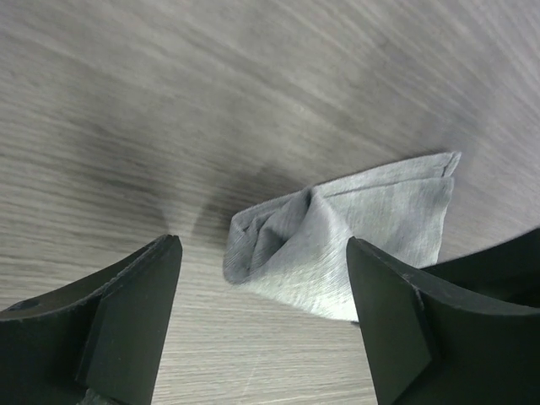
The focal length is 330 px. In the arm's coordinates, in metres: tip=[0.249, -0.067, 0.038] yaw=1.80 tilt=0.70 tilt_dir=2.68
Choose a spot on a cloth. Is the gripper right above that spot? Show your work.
Cloth: pixel (288, 240)
Going straight down, the gripper lands at: (238, 223)
Offset right in the picture ~ 0.022 m
Offset up in the picture ~ -0.010 m
Picture right, in the arm's axes = (cos(yaw), sin(yaw)) = (cos(1.80), sin(1.80)) = (-0.227, 0.974)
Picture up, in the arm's axes = (-sin(yaw), cos(yaw)) = (-0.974, -0.227)
Move = offset right * picture right + offset up * picture up = 0.022 * (-0.227, 0.974) + (-0.010) * (-0.974, -0.227) = (0.005, 0.024) m
Goal = tip + move = (0.249, -0.067) + (0.005, 0.024) = (0.254, -0.043) m
Length of the move = sqrt(0.005**2 + 0.024**2) = 0.025 m
Lined up (within 0.02 m)? 0.025 >= 0.02, so no
